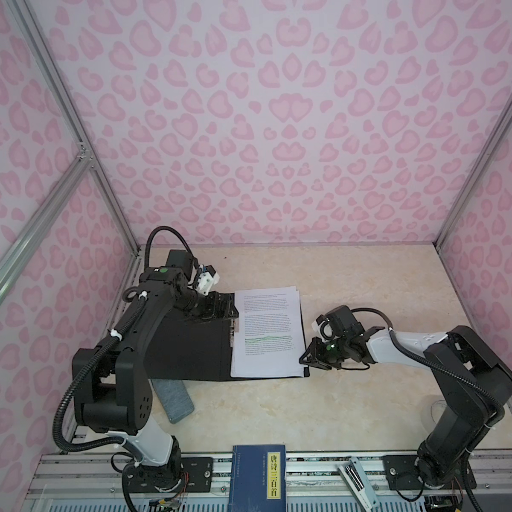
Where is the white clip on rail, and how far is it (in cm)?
(351, 468), 73.7 cm
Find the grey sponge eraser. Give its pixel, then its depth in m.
(178, 405), 0.826 m
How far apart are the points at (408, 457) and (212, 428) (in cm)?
48.8
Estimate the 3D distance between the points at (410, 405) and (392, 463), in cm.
16.1
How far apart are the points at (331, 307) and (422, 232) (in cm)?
51.2
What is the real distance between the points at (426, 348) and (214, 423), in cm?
56.6
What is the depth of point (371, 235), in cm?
123.7
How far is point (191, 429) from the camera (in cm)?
81.9
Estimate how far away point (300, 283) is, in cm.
111.4
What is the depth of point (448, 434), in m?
0.754
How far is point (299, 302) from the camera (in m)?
1.054
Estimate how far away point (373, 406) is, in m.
0.854
